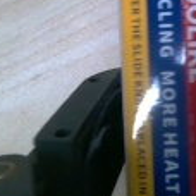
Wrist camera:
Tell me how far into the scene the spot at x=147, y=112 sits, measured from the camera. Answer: 0.064 m.
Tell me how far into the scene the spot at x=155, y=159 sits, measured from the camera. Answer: 0.063 m.
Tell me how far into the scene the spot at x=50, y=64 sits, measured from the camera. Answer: 0.125 m.
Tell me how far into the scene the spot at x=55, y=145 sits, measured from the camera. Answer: 0.070 m.
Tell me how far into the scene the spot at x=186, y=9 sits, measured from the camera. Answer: 0.062 m.
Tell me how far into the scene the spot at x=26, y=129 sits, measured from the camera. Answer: 0.127 m.
